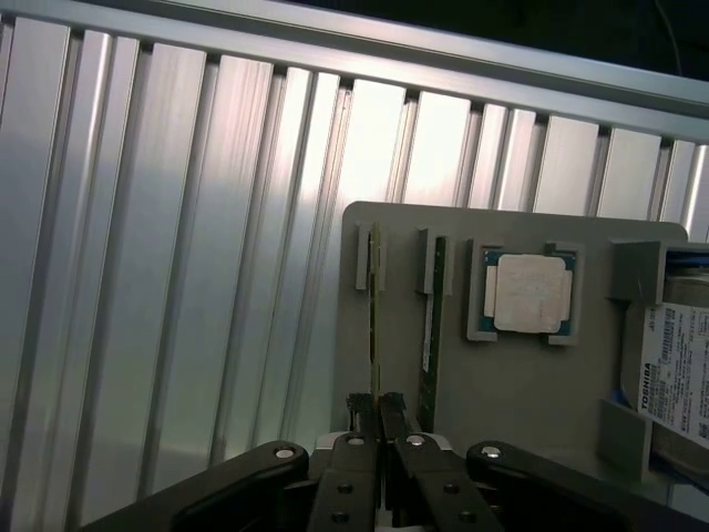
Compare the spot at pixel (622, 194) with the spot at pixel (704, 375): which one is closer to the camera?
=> the spot at pixel (704, 375)
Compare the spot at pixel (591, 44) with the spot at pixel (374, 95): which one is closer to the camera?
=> the spot at pixel (374, 95)
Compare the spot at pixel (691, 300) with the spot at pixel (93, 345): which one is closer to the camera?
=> the spot at pixel (691, 300)
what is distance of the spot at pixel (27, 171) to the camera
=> ~10.0 inches
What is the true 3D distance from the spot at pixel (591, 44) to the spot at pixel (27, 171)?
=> ~49.1 inches
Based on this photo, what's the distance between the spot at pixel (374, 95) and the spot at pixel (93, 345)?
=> ~8.8 inches
